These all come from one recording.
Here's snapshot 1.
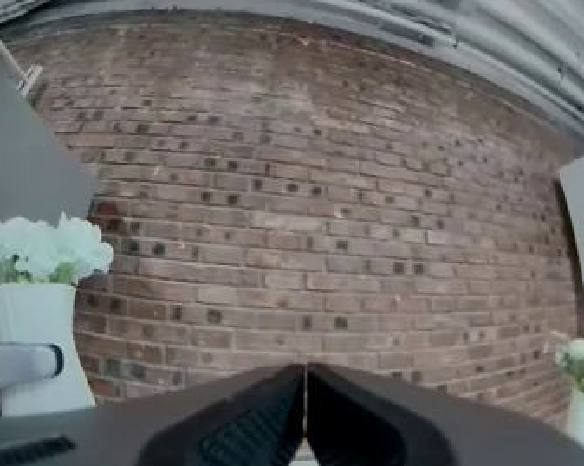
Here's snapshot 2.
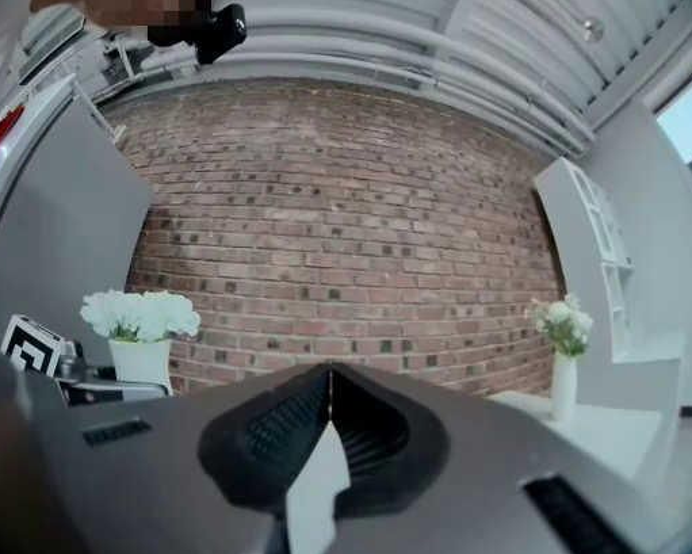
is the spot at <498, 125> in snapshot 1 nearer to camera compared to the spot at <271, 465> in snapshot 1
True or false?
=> False
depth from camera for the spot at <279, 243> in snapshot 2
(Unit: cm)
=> Around 70.6 cm
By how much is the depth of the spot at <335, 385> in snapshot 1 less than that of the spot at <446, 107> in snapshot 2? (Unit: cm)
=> 104.3 cm
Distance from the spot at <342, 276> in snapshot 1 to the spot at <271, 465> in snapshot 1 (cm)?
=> Around 71.2 cm
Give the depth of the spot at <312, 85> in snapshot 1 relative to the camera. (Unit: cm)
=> Around 97.6 cm
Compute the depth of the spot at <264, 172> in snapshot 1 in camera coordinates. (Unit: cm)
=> Around 83.5 cm
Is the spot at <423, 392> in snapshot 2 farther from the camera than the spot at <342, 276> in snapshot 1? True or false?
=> False
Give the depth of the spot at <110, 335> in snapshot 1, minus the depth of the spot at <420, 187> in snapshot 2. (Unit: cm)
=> -23.8 cm
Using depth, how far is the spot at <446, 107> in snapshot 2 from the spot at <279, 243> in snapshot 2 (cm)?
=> Around 153.4 cm
